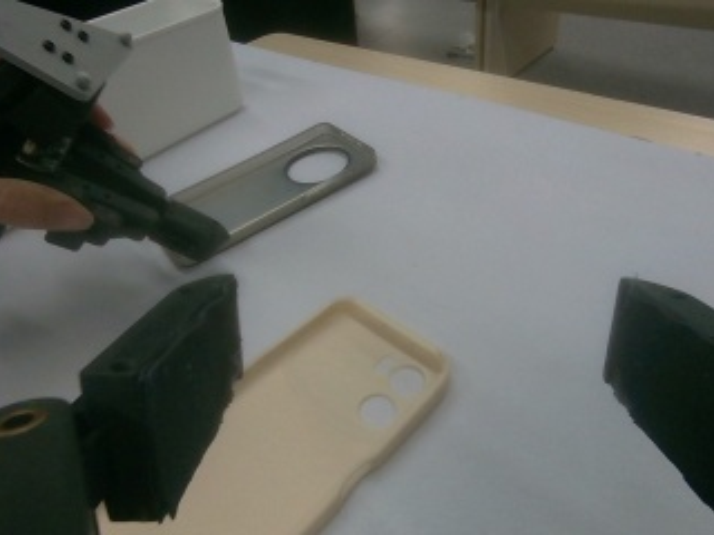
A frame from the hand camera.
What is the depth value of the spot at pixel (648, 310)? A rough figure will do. 8 centimeters
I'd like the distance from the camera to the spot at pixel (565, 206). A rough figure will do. 31 centimeters
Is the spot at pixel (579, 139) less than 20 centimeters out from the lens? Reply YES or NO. NO
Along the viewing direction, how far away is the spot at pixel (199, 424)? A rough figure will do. 8 centimeters
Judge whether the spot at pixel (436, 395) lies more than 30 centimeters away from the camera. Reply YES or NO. NO
